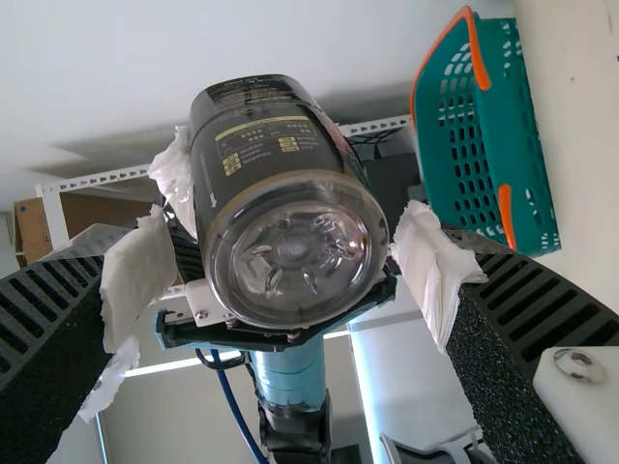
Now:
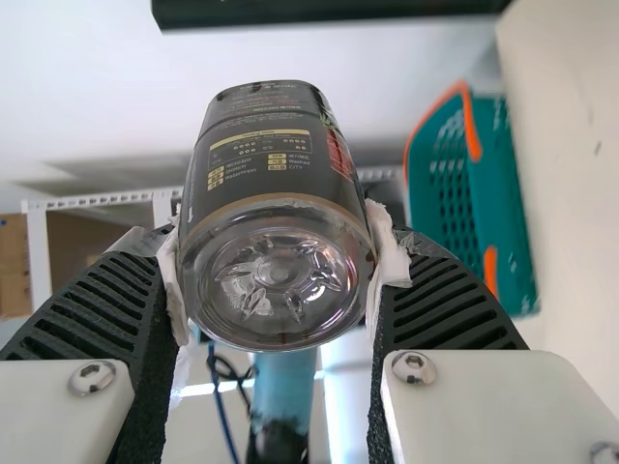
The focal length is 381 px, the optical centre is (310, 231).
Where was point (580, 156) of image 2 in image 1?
[601, 71]
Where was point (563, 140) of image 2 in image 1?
[581, 57]
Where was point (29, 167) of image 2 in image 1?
[36, 151]
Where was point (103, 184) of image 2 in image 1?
[111, 161]
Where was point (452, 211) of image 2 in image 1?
[464, 152]
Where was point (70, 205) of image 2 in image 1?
[81, 185]
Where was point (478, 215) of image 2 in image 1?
[490, 151]
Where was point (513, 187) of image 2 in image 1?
[526, 117]
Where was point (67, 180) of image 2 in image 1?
[74, 160]
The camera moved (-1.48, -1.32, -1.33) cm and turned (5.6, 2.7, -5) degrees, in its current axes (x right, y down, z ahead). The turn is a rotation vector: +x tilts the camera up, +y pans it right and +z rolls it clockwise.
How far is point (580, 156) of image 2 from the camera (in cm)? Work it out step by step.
In image 1: (601, 71)
Lens distortion: small
With the camera's turn undone = (601, 71) rotated by (-5.6, -2.7, 5) degrees = (575, 141)
Shift in y = 141 - 156 = -15 px
Pixels from centre = 141 - 231 = -90 px
Depth = (focal length * move down - pixels from centre * move ahead) / shift = (381 * (-1.32) - (-90) * (-1.33)) / (-15) = (-502.92 - 119.7) / (-15) = -622.62 / (-15) = 41.5 cm
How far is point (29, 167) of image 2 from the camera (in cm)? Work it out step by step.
In image 1: (36, 151)
Lens distortion: small
With the camera's turn undone = (36, 151) rotated by (-5.6, -2.7, 5) degrees = (20, 162)
Shift in x = 20 - 29 = -9 px, too small to triangulate
Estimated depth: about 107.3 cm
